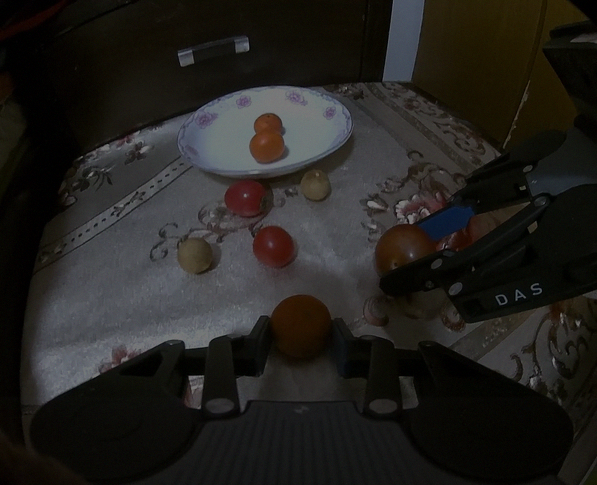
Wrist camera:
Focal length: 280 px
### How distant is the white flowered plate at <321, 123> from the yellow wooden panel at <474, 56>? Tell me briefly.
Best guess: 69.5cm.

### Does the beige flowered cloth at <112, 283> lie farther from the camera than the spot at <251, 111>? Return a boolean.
False

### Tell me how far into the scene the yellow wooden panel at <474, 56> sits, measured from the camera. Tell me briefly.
About 52.6cm.

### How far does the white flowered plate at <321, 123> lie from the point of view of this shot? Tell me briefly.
About 28.9cm from the camera.

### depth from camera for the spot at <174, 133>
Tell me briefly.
Somewhere near 30.4cm.

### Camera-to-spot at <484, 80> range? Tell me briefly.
54.2cm or so.

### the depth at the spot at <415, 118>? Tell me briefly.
Roughly 32.4cm.

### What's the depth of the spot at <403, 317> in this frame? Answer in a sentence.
The camera is 17.4cm from the spot at <403, 317>.

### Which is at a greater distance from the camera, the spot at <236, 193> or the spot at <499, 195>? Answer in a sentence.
The spot at <236, 193> is farther.

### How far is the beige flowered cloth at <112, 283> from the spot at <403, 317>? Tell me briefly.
Looks like 22.4cm.

